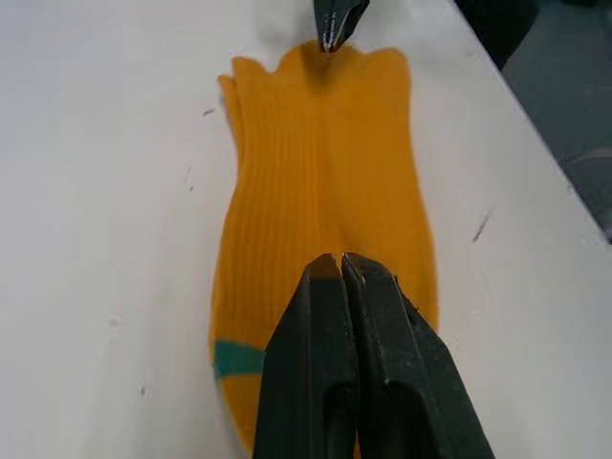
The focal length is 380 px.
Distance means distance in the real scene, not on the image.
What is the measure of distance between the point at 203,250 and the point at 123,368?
0.164 ft

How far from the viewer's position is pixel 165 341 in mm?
126

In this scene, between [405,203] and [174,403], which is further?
[405,203]

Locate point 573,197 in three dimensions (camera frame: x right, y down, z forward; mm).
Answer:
(111, -13, 154)

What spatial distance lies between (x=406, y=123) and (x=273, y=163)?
70 mm

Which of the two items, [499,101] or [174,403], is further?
[499,101]

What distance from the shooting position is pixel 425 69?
21.8cm

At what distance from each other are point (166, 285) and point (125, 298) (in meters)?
0.015

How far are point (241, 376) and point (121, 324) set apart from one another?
0.169 feet

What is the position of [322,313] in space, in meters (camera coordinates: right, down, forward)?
(0.003, 0.015, 0.068)

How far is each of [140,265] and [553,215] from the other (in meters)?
0.165

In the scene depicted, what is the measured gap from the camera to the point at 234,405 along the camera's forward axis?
107 mm

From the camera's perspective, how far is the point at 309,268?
8.3 cm

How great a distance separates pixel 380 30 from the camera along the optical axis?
9.73 inches

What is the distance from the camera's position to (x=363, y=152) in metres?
0.170

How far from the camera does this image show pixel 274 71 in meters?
0.214

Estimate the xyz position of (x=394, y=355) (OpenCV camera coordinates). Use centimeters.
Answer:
(1.4, 2.0, 6.0)

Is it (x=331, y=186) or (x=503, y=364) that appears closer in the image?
(x=503, y=364)

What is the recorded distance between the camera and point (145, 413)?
113mm

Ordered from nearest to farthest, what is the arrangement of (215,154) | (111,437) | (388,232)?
(111,437), (388,232), (215,154)

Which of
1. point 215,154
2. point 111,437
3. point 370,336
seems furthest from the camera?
point 215,154

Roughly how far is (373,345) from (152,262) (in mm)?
110

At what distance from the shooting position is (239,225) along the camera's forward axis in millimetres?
142
